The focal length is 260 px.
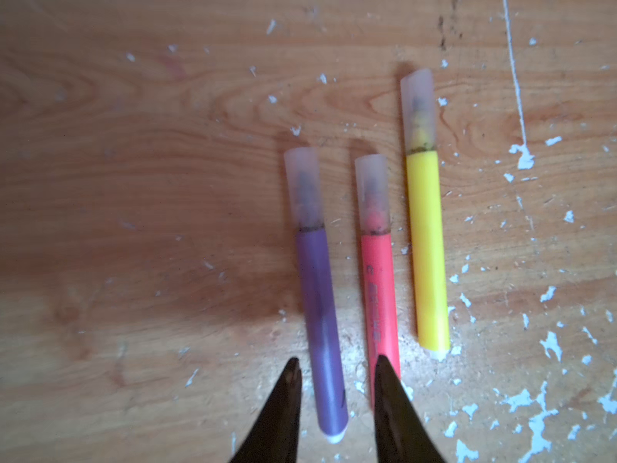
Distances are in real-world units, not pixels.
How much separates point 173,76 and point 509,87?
17.4cm

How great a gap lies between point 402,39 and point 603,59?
12.5 centimetres

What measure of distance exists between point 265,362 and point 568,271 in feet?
0.60

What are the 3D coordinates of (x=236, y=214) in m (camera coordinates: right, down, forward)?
(-0.034, -0.008, 0.131)

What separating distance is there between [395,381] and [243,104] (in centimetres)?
12.6

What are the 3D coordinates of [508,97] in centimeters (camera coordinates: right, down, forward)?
(11.1, -7.0, 13.2)

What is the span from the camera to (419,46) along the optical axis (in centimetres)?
12.8

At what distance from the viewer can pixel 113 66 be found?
4.85 inches

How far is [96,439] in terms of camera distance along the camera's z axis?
13.8 centimetres

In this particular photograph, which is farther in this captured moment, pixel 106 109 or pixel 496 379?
pixel 496 379

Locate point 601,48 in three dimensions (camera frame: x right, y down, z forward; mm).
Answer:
(171, -100, 132)

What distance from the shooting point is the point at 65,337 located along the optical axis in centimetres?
13.3

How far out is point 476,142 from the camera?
133mm

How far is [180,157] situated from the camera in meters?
0.13

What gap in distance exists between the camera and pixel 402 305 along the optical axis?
0.456 feet

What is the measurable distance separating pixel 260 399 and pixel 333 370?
4.2 centimetres

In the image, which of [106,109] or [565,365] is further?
[565,365]

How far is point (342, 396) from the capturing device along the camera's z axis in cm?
13.1

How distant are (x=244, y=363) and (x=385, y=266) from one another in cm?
8.5

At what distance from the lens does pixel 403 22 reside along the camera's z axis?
0.13m
